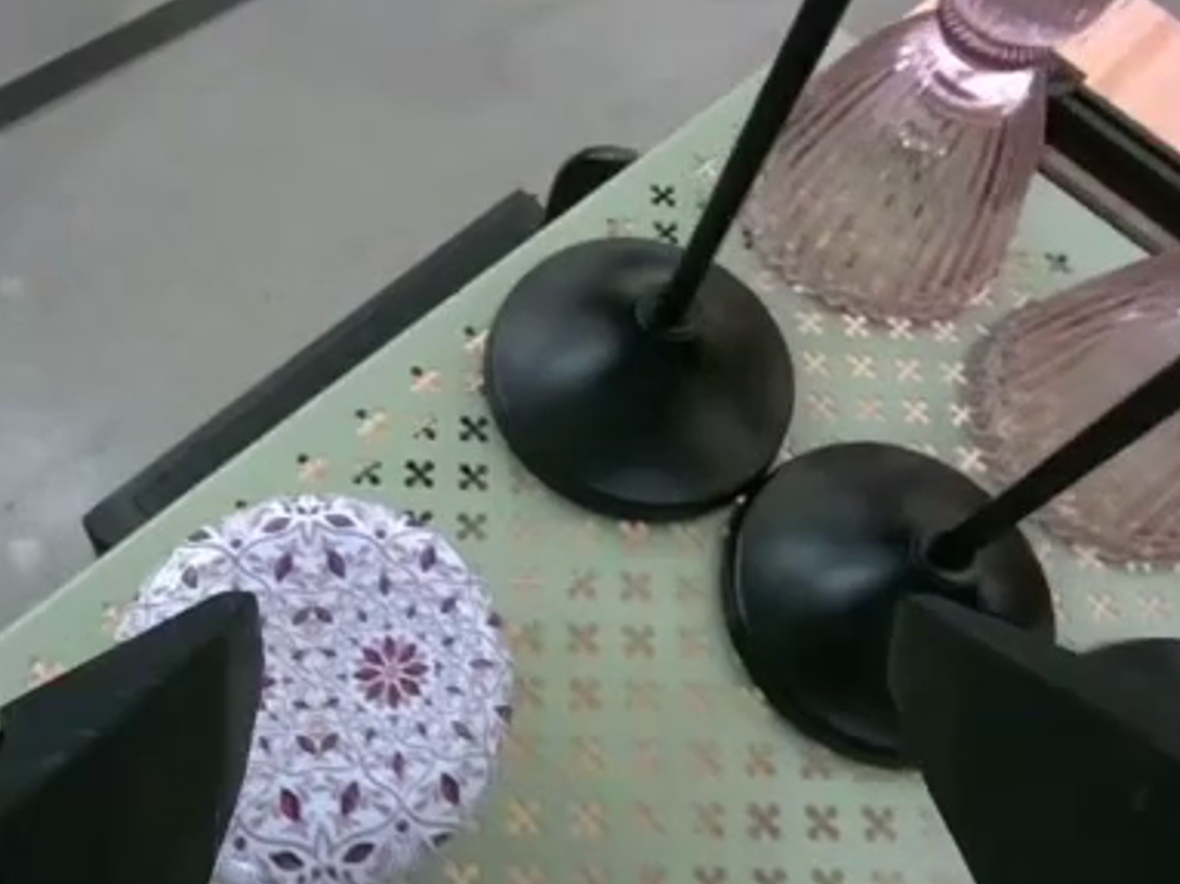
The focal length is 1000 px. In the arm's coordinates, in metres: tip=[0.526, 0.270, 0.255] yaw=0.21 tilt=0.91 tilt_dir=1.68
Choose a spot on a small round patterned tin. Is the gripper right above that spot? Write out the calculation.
Small round patterned tin: at (334, 697)
Spot straight below the gripper: (490, 814)
Gap right in the picture ~ -0.029 m
Gap up in the picture ~ 0.008 m
Picture right, in the arm's axes = (cos(yaw), sin(yaw)) = (cos(0.21), sin(0.21)) = (0.978, 0.208)
Picture up, in the arm's axes = (-sin(yaw), cos(yaw)) = (-0.208, 0.978)
Move = gap right * picture right + gap up * picture up = -0.029 * (0.978, 0.208) + 0.008 * (-0.208, 0.978) = (-0.030, 0.002) m
Goal = tip + move = (0.526, 0.270) + (-0.030, 0.002) = (0.496, 0.272) m
Length of the move = sqrt((-0.030)**2 + 0.002**2) = 0.030 m
Lined up (within 0.02 m)? 0.030 >= 0.02, so no
